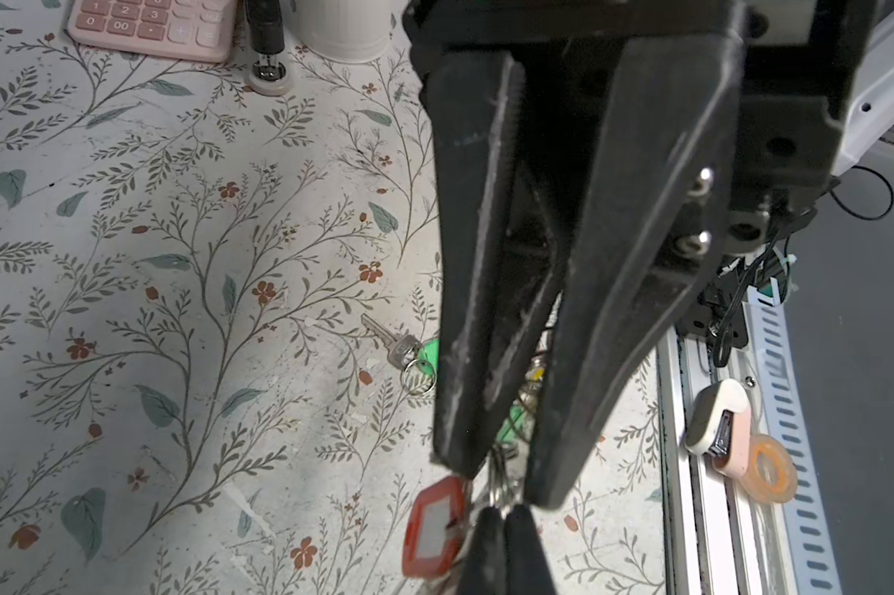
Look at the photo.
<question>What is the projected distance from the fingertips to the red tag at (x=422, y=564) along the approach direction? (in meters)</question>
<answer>Around 0.009 meters forward.</answer>
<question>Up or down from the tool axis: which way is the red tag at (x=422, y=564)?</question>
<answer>Go down.</answer>
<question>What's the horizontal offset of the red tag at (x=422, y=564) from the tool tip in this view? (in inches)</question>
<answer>That's 0.7 inches left.</answer>
